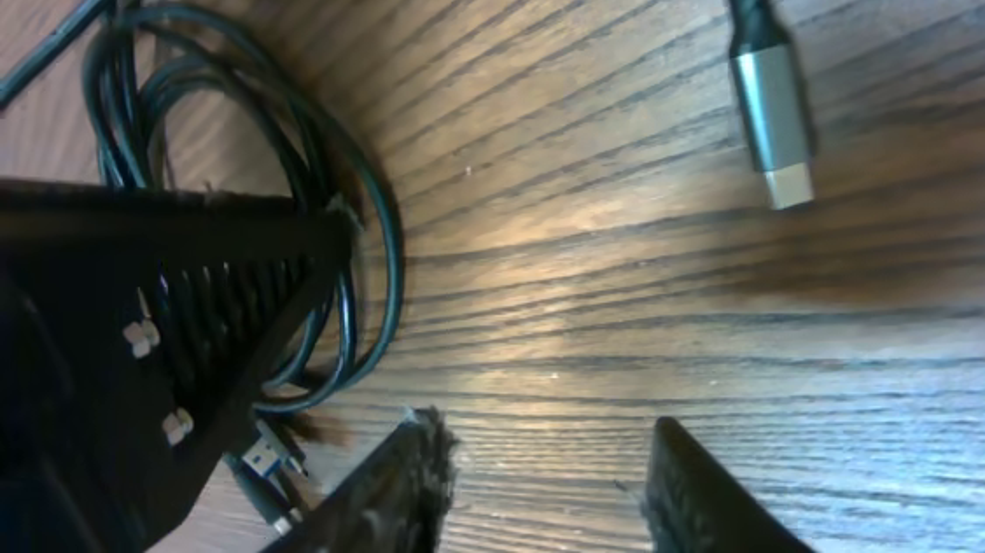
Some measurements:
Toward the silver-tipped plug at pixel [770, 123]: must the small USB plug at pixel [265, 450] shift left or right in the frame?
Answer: Right.
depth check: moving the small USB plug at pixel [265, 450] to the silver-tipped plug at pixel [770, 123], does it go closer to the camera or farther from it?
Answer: Closer.
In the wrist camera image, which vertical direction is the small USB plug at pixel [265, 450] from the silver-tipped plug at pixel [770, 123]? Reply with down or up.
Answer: Down.
